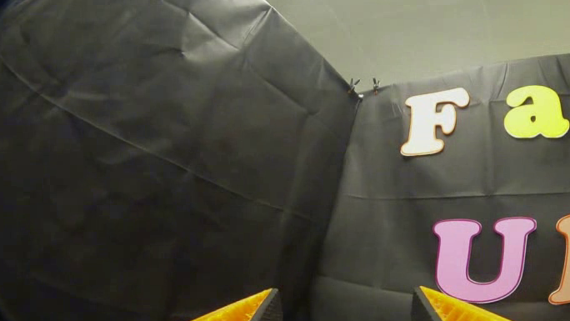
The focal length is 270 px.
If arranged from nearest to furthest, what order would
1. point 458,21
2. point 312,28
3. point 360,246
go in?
point 360,246 → point 458,21 → point 312,28

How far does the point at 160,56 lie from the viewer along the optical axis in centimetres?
54.3

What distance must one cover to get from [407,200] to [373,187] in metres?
0.152

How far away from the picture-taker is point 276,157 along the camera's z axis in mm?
803

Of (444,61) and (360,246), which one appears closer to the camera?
(360,246)

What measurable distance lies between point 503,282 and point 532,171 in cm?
37.0

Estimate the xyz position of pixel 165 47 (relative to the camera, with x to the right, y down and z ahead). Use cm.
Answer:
(-31.3, -30.3, 55.1)

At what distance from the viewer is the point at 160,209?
0.518 meters

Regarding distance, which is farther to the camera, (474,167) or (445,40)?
(445,40)

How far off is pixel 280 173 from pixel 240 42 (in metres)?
0.479

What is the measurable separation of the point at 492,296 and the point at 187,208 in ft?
2.606

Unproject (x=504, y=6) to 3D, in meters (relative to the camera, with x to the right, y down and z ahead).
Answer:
(1.650, -1.479, 1.211)

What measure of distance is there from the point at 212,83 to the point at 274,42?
0.353m

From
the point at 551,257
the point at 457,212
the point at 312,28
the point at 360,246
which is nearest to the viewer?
the point at 551,257

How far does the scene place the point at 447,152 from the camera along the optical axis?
749 mm

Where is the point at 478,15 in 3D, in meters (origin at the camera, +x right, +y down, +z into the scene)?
(1.463, -1.381, 1.392)

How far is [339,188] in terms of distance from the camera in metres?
1.021

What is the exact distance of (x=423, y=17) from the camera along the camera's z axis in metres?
1.666

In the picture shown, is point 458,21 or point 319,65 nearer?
point 319,65

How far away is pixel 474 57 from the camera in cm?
155.7

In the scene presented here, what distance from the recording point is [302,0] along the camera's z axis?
196.6 cm

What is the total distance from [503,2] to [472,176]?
1986 millimetres

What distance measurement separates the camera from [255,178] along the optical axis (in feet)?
2.394
